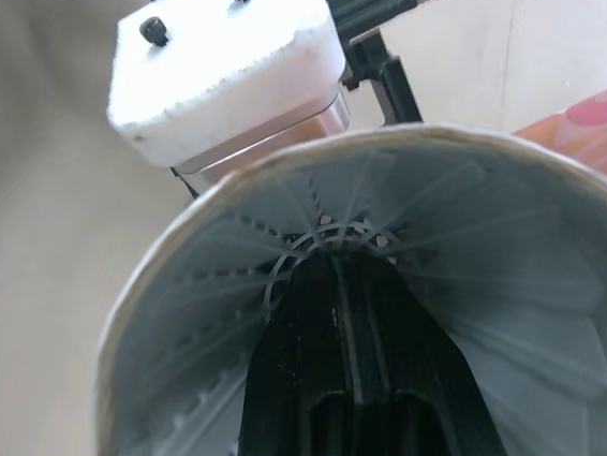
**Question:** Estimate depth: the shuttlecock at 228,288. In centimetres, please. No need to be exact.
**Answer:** About 8 cm.

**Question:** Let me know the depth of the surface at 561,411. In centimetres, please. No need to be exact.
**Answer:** Close to 7 cm.

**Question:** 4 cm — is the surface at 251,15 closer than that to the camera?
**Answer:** no

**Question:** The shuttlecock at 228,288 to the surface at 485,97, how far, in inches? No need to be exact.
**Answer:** 11 in or so.

